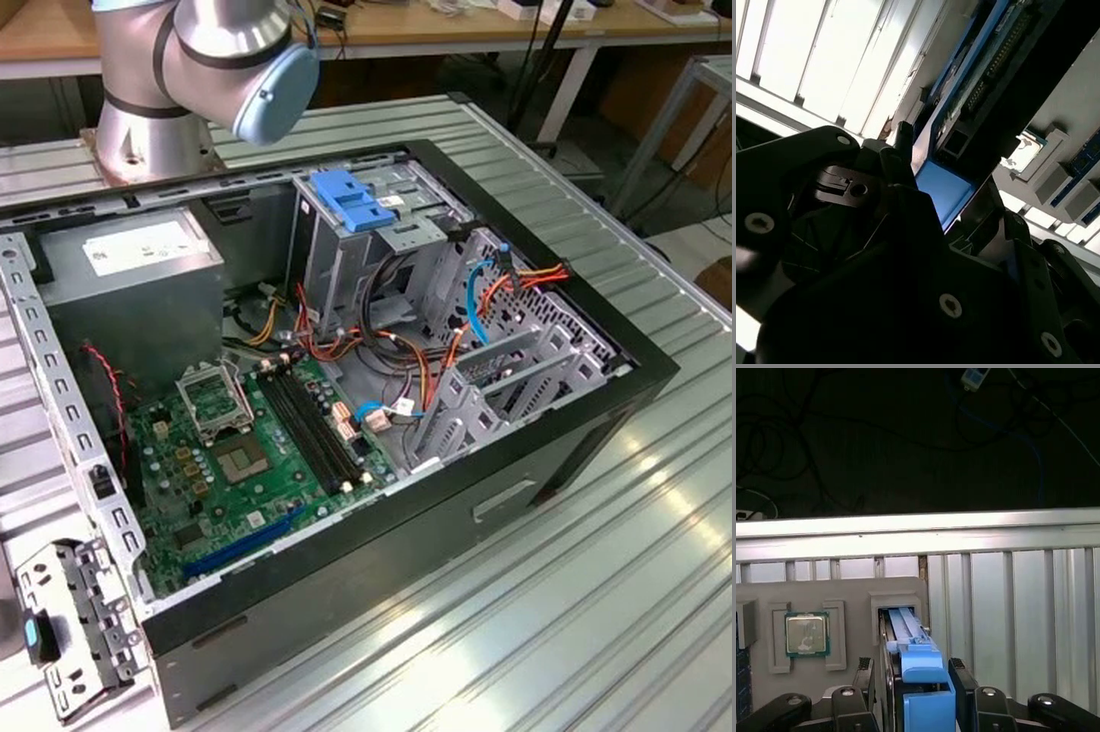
Input: What's the depth to the square chip at [808, 633]? Tell me briefly.
Output: 9.5 inches, roughly.
Input: Guess how far the grey tray at [851, 591] is from the lens. Tell me briefly.
Output: About 10.2 inches.
Input: Between the square chip at [808, 633] and the grey tray at [851, 591], what's the distance? Tell me briefly.
Output: It's about 2.0 inches.
